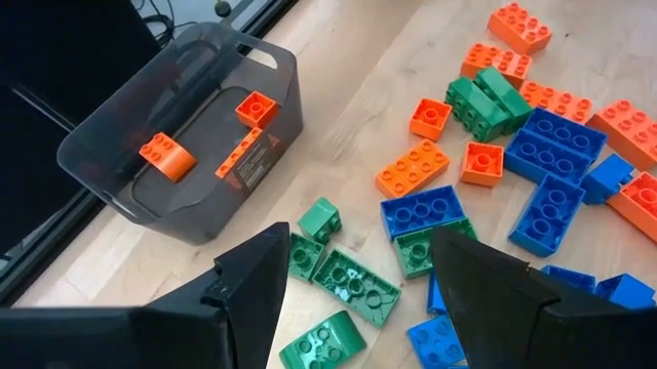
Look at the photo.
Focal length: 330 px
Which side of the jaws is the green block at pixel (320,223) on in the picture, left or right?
left
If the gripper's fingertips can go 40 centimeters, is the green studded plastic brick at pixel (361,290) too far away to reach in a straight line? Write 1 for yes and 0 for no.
0
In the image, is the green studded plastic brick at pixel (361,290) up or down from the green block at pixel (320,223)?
down
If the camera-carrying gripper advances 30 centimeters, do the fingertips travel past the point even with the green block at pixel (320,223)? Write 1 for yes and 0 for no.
1
